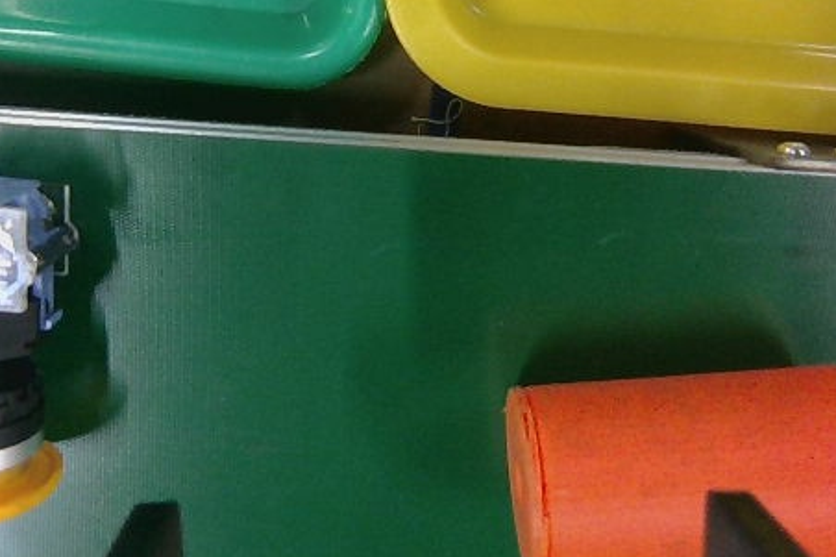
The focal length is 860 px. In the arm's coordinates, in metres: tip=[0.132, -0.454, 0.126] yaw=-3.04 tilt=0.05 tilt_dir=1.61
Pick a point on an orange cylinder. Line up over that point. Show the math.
Orange cylinder: at (703, 474)
Where the gripper would land: (421, 394)
Error right in the picture: about 0.060 m
Error up in the picture: about -0.006 m
Picture right, in the arm's axes = (cos(yaw), sin(yaw)) = (cos(-3.04), sin(-3.04)) = (-0.995, -0.101)
Picture up, in the arm's axes = (-sin(yaw), cos(yaw)) = (0.101, -0.995)
Move = error right * picture right + error up * picture up = 0.060 * (-0.995, -0.101) + (-0.006) * (0.101, -0.995) = (-0.060, 0.000) m
Goal = tip + move = (0.132, -0.454) + (-0.060, 0.000) = (0.072, -0.454) m
Length of the move = sqrt((-0.060)^2 + 0.000^2) = 0.060 m
Lined up already (within 0.02 m)? 0.060 >= 0.02, so no
